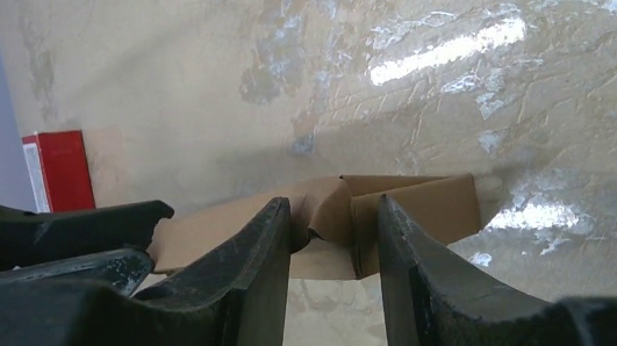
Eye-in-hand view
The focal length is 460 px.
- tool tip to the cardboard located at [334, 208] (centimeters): 1
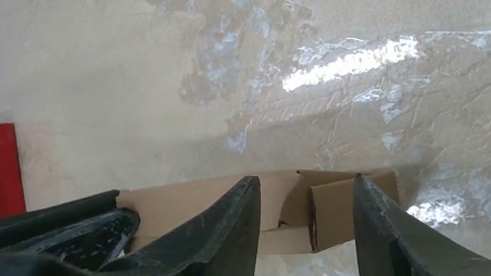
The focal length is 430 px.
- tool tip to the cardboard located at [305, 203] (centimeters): 2
